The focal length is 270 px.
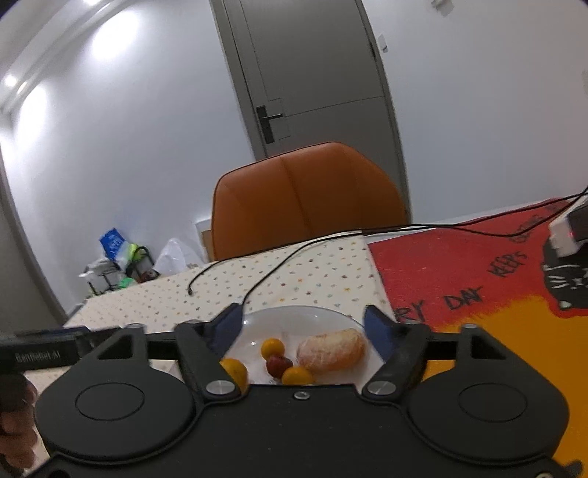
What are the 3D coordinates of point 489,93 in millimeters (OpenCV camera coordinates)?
(534, -427, 559)

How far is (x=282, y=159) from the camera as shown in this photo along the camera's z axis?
66.7cm

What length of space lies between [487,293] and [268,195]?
49.6 cm

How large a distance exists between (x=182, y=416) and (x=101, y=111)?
212.6 cm

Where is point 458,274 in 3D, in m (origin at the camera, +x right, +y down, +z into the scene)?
(0.195, 0.039, 0.301)

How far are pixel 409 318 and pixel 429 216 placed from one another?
4.142 feet

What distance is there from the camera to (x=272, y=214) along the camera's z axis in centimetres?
62.2

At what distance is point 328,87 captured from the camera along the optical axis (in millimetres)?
1370

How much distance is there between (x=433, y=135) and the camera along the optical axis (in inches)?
41.25

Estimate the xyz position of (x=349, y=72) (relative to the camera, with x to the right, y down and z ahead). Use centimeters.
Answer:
(26.8, -97.2, 132.7)

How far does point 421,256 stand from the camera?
360mm

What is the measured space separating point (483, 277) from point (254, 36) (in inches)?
64.42

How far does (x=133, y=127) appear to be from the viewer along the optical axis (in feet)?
4.695

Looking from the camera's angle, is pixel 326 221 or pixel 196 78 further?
pixel 196 78

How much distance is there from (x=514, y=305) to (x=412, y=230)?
0.230 metres

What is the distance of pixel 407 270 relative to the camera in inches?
13.53

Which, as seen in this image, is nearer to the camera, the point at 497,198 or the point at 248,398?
the point at 248,398

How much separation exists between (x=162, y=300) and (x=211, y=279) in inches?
3.96

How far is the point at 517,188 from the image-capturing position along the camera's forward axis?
580 mm

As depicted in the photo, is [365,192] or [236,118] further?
[236,118]

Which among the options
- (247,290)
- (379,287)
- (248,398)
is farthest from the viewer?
(247,290)

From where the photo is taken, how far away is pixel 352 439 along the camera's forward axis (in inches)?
1.62

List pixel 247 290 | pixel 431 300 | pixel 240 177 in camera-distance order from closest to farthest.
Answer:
pixel 431 300
pixel 247 290
pixel 240 177
